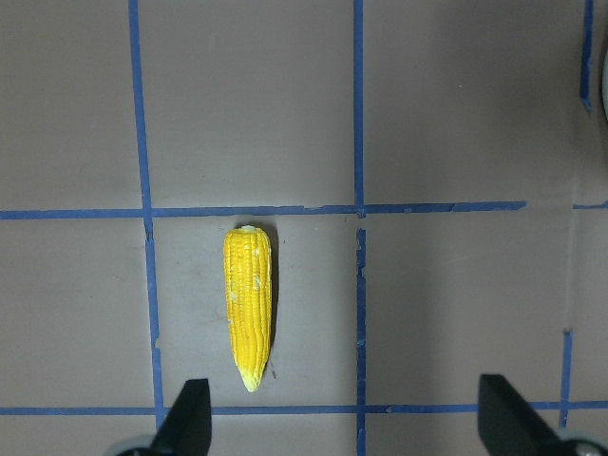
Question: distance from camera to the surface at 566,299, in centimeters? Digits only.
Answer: 49.9

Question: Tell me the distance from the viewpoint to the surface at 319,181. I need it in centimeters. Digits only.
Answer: 48.4

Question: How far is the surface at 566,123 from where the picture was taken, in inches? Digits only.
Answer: 18.6

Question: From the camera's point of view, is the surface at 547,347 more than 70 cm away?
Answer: no

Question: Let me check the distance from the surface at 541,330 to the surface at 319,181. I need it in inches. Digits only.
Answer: 12.0

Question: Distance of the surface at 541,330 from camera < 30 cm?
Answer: no

